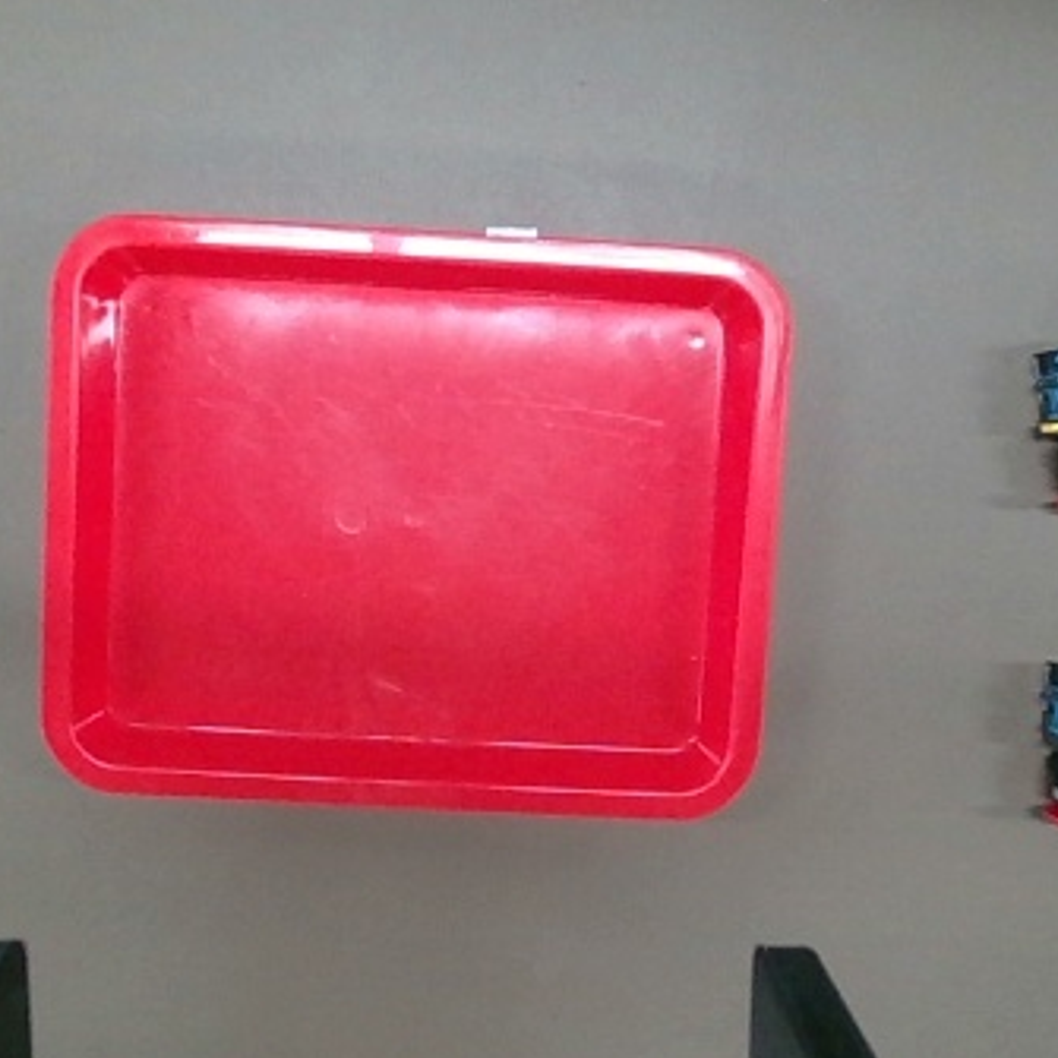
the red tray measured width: 33.1 centimeters
